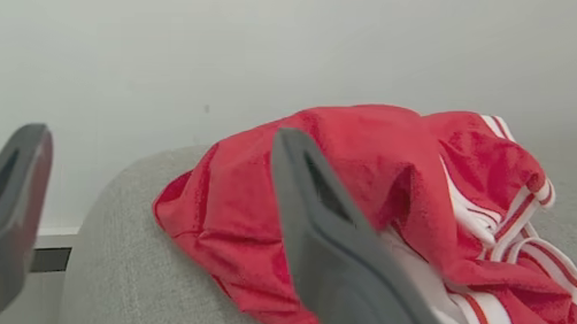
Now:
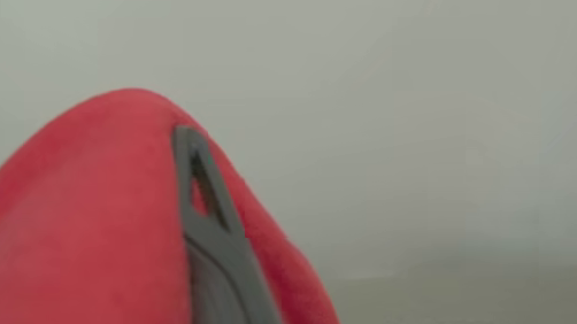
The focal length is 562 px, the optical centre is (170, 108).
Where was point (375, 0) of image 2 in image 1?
out of view
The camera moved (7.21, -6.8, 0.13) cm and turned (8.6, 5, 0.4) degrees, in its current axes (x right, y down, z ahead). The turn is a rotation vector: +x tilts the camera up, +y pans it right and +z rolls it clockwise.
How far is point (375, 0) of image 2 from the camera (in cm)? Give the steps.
Match in image 1: out of view, so can't triangulate
Depth ≈ 66.2 cm
